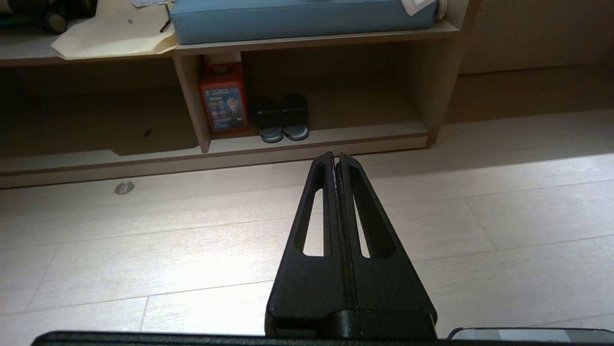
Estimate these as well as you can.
Depth reading at point [503, 105], in cm? -> It's about 136 centimeters away.
Could you estimate how far point [554, 142] is from the camera, in cm? -> I'd say 118 centimeters.
what is distance of point [391, 117] to the camera
Measure in cm. -> Its depth is about 119 centimeters.
Estimate depth: point [248, 58]. Measure in cm. -> About 133 centimeters from the camera.
For the log: distance between point [554, 142] and point [248, 58], in cm? -> ~126 centimeters
Find the depth of point [231, 324]. Measure in cm. -> Somewhere near 72 centimeters.
Work out how far point [391, 117] is from point [503, 105]. Measure in cm. -> Approximately 58 centimeters.
